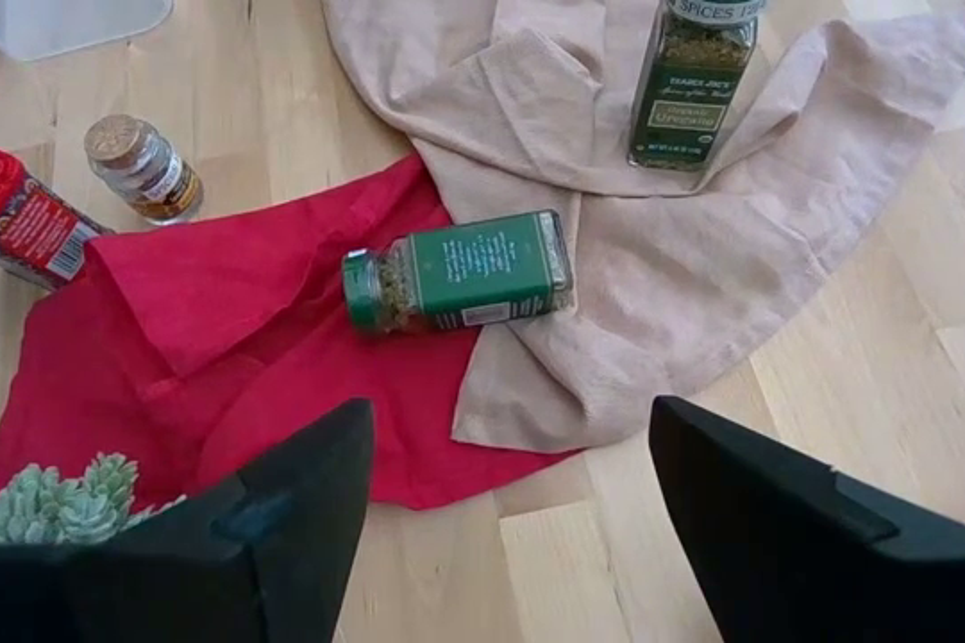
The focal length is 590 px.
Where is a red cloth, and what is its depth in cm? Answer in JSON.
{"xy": [195, 349], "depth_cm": 28.5}
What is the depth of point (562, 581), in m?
0.274
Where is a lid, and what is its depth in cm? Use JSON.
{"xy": [361, 284], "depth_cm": 28.4}
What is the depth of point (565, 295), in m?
0.284
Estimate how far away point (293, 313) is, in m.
0.306
